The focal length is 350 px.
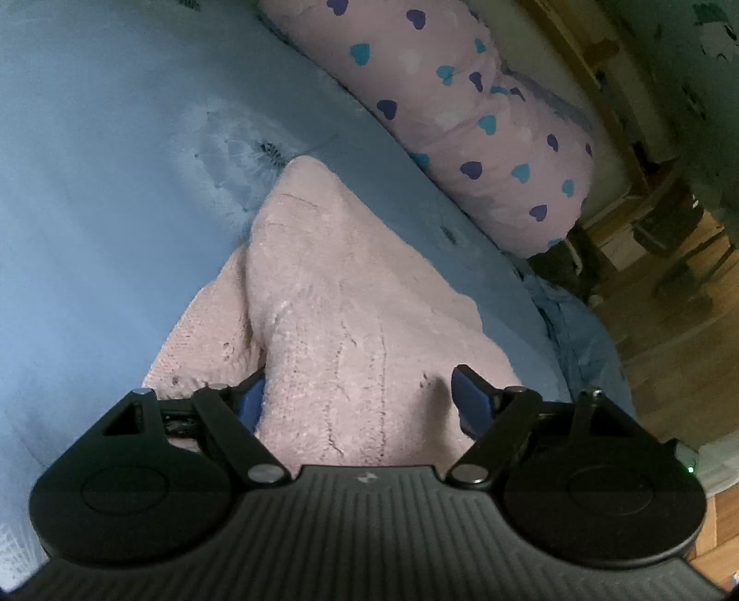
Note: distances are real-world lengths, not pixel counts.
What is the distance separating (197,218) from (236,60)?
30.1 cm

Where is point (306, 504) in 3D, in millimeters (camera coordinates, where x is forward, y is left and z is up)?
(51, 11, -37)

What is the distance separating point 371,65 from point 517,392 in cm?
61.1

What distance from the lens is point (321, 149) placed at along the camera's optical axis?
0.375 metres

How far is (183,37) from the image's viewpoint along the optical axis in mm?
282

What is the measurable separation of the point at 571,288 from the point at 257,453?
1246 mm

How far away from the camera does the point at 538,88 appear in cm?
73.6

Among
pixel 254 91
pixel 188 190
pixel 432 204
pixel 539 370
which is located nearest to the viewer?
pixel 188 190

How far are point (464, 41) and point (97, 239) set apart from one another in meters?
0.684

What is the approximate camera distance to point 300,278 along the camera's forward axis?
16.7 centimetres

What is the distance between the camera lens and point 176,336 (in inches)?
5.46

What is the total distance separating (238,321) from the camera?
0.160 metres

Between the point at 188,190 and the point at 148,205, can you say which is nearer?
the point at 148,205

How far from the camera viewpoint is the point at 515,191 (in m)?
0.645

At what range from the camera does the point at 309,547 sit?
4.1cm

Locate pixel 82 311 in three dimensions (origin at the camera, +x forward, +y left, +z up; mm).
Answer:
(111, 124, -9)

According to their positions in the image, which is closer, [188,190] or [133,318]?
[133,318]

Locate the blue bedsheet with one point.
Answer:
(92, 185)

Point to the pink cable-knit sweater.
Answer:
(332, 296)
